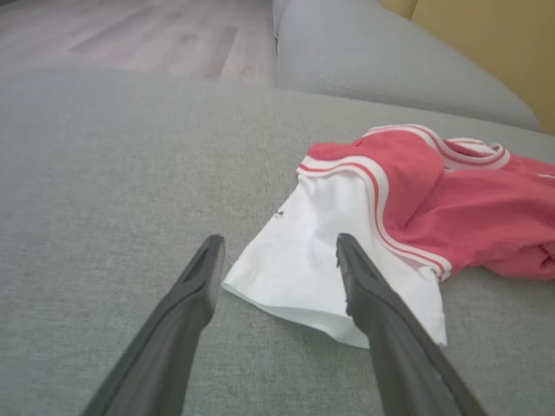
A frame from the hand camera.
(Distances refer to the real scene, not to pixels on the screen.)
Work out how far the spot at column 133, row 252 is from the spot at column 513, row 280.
25.1 cm
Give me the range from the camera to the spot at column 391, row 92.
56.0 cm
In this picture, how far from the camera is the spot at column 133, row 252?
16.4 cm
